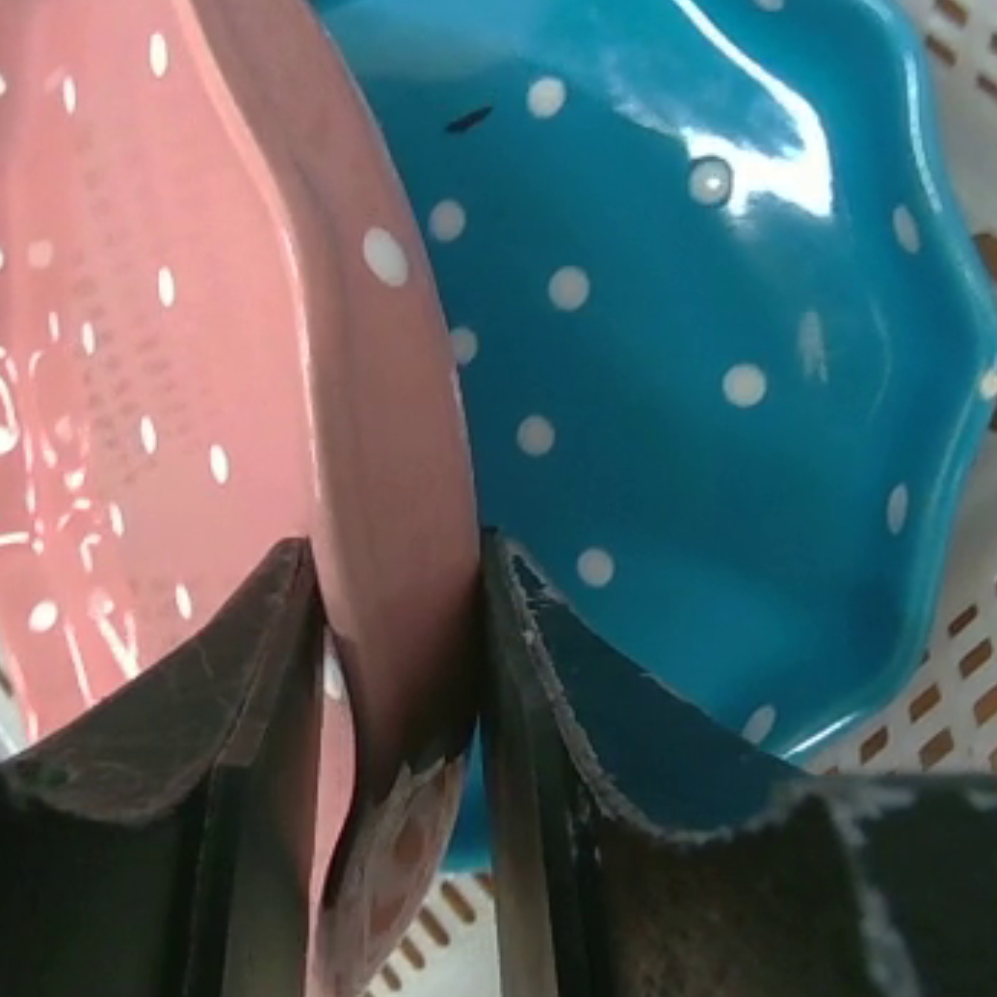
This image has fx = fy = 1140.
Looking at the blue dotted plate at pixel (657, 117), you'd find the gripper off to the left in this shot.
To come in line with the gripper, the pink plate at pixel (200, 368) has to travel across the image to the right.
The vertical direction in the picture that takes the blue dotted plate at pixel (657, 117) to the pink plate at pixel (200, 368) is down.
